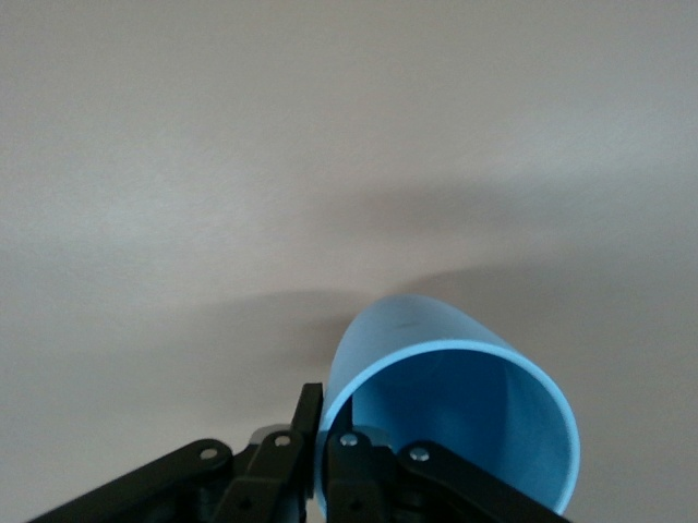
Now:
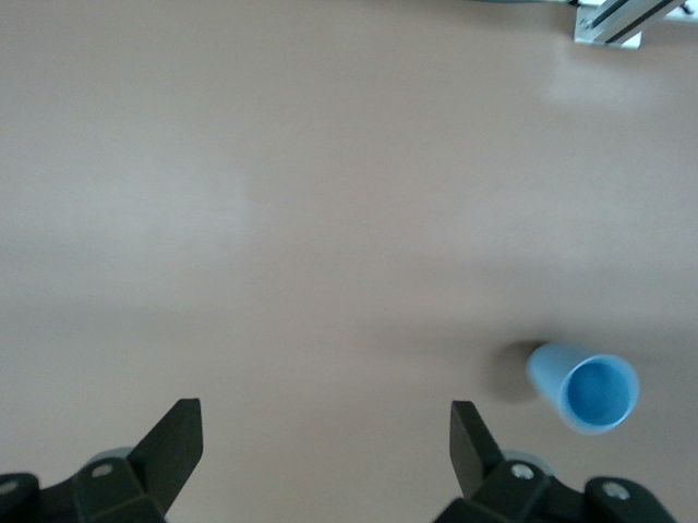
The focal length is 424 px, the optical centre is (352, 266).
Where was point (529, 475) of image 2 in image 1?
on the gripper
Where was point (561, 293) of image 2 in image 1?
out of view
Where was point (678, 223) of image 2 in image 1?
out of view
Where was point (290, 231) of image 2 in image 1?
[466, 229]
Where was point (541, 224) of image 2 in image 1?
out of view
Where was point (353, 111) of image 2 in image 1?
out of view
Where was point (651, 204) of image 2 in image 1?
out of view
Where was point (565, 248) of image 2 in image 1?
out of view
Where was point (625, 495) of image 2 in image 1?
on the gripper
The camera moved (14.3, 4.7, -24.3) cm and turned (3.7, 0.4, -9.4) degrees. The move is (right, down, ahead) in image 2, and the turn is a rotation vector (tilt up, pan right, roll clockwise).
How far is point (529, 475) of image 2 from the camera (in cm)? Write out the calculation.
In image 1: it moves with the camera, so can't triangulate
Depth ≈ 10.2 cm
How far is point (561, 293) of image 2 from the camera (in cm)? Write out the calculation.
In image 1: out of view, so can't triangulate
Depth ≈ 51.8 cm
